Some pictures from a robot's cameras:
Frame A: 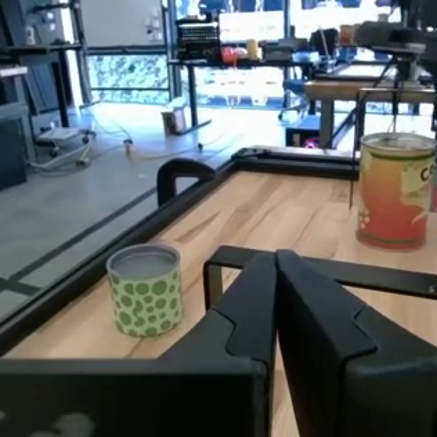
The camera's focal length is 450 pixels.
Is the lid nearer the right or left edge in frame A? Left.
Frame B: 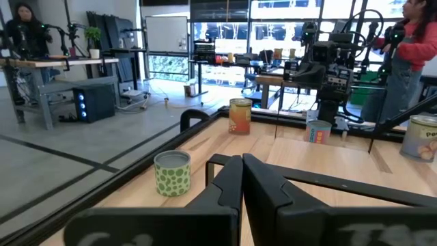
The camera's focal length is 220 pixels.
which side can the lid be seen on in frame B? Right.
